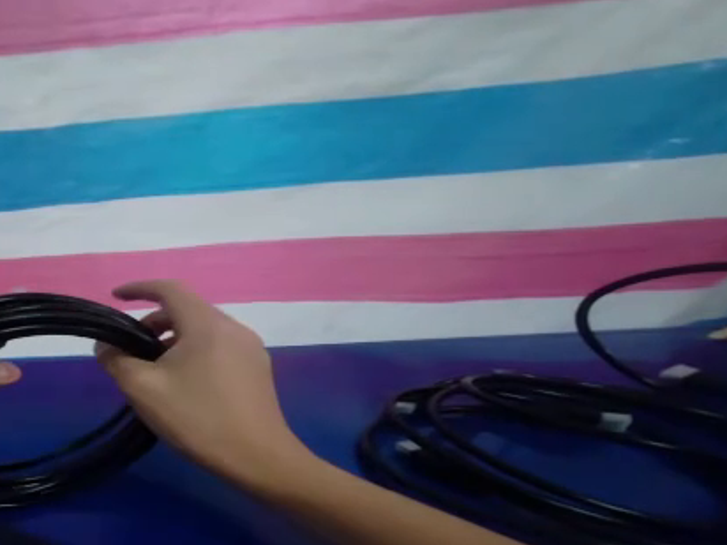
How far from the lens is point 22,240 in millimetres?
409

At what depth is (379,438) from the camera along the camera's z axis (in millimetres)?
346

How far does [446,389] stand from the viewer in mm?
389

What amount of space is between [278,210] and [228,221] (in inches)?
1.52

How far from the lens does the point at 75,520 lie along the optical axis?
22.5 centimetres

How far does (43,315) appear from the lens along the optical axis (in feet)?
0.674

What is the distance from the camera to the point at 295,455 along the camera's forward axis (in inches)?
8.75

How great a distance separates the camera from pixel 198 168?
45.1 cm

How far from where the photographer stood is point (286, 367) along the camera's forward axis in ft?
1.931

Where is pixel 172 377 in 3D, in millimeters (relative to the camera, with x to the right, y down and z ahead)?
(-66, 53, 225)

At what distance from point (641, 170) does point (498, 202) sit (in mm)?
89

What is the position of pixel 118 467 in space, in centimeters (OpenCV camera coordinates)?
(-10.6, 12.9, 26.1)

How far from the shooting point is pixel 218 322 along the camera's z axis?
9.51 inches

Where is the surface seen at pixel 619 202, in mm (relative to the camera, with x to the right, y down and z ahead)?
(157, -58, 571)
